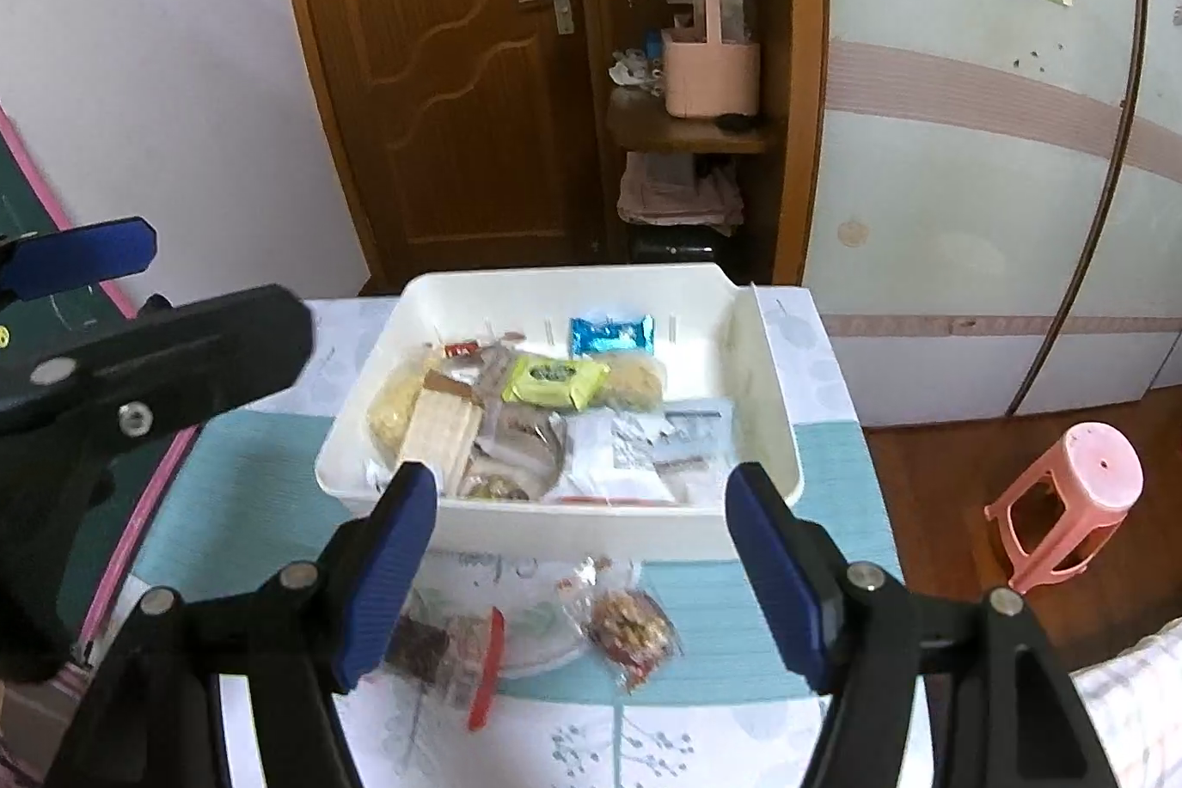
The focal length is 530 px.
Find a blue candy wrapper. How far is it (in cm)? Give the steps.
Pixel: (590, 339)
Opposite edges: (570, 337), (653, 334)
Size in the image = √((653 − 570)² + (337 − 334)²) = 83 px
Actual size ≈ 7.6 cm
Distance = focal length × actual size ÷ size in the image = 530 × 7.6 ÷ 83 = 48.5 cm
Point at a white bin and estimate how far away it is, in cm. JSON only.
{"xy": [709, 331], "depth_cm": 48.8}
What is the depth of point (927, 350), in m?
0.982
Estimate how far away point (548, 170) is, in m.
1.495
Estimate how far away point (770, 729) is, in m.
0.232
